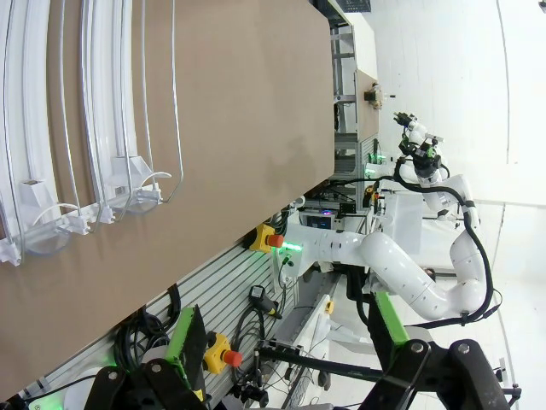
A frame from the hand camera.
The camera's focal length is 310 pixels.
(1) So how far away from us is point (385,34) in this picture? Use centimetres.
Solution: Point (385,34) sits about 398.4 centimetres away.
(2) Of point (534,234) and point (164,194), which one is farther from the camera?
Solution: Point (534,234) is deeper.
(3) How far apart, point to point, are point (254,389) and point (385,34)? Use centimetres.
Solution: roughly 493.2 centimetres
